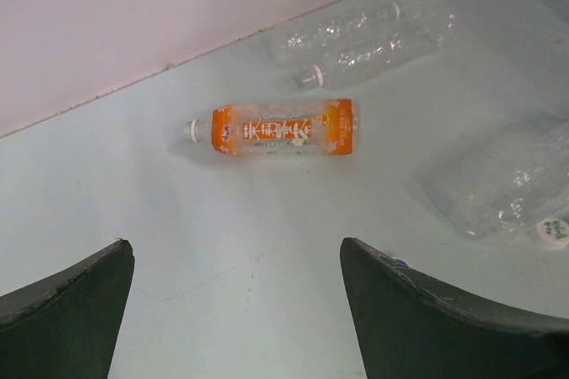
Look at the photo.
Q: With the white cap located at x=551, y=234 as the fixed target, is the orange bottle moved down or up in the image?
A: Down.
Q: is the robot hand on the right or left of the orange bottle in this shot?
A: Left.
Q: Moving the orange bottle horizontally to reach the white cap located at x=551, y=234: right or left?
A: Right.
